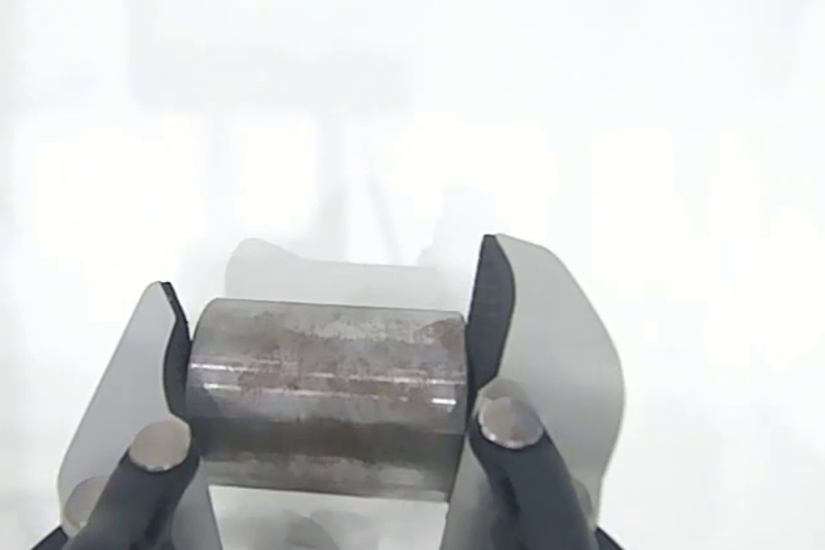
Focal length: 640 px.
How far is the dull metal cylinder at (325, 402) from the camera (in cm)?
11.4
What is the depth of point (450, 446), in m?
0.105
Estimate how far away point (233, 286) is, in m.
0.150
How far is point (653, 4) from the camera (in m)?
0.128
